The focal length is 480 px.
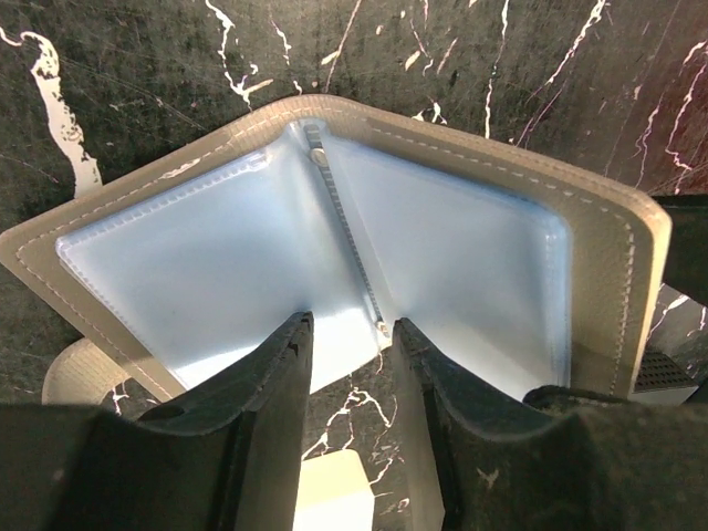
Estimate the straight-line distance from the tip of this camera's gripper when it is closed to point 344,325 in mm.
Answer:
13

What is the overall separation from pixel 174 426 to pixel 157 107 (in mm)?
73

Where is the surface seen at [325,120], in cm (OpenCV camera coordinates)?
(-0.7, -3.4, 11.2)

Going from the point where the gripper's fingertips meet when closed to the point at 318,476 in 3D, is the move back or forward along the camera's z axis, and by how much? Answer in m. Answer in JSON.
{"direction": "forward", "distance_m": 0.065}

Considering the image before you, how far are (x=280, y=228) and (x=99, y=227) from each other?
42 millimetres

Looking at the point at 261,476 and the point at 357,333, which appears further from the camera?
the point at 357,333

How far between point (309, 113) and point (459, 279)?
54mm

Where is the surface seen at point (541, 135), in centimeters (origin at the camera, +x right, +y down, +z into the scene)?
(5.8, -4.0, 14.7)

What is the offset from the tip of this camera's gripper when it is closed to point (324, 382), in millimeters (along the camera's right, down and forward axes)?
(-10, 25, 33)

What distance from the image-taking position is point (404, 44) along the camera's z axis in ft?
0.38

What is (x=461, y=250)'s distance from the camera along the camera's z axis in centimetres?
11.0

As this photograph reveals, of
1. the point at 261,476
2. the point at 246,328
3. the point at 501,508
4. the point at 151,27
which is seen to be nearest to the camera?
the point at 501,508

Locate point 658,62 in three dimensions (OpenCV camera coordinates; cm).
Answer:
(9.3, -6.2, 14.4)

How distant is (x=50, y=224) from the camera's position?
0.364 feet

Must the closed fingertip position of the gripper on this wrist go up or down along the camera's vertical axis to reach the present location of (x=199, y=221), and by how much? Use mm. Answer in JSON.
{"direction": "up", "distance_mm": 30}

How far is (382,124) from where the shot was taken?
104 millimetres

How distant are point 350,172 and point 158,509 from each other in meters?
0.09

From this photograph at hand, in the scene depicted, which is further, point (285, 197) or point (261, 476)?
point (285, 197)

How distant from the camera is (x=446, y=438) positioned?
0.213ft

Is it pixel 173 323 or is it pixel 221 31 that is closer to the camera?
pixel 221 31

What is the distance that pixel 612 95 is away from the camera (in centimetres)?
14.6

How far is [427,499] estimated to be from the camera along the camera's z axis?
0.08 m

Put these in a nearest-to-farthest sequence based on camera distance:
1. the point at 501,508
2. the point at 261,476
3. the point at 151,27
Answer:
the point at 501,508
the point at 261,476
the point at 151,27

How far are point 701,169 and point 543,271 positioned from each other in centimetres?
13.6

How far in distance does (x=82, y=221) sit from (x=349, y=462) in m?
0.16

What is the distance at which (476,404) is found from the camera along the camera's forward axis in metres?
0.08

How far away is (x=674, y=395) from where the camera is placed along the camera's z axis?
25.2 cm
